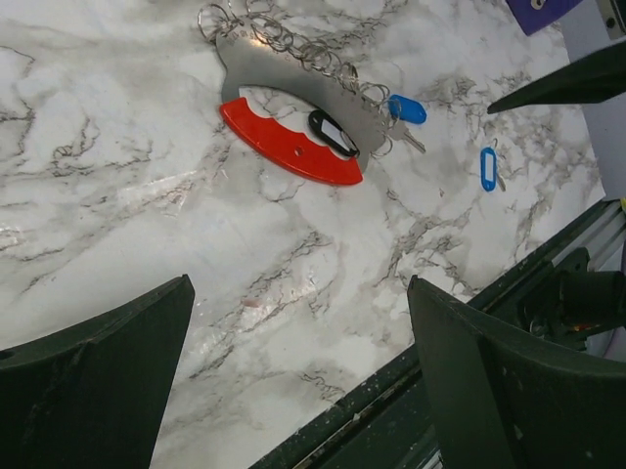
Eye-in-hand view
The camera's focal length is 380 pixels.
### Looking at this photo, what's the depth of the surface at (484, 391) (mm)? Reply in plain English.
The camera is separated from the surface at (484, 391) by 83 mm.

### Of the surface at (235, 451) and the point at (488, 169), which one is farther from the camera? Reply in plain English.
Comparing the surface at (235, 451) and the point at (488, 169), the more distant object is the point at (488, 169).

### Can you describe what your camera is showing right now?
I see a marbled white surface with a curved metal blade with a red edge piece, some metal rings, a black tag and two blue tags on it, with dark gripper fingers in the foreground.

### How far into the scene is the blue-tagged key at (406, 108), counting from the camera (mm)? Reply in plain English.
The range from the camera to the blue-tagged key at (406, 108) is 343 mm.

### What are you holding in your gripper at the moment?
Nothing.

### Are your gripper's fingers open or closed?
They are open, with a wide gap between them.

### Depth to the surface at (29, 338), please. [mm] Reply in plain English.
The surface at (29, 338) is at a depth of 176 mm.

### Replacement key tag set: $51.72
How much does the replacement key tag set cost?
$51.72

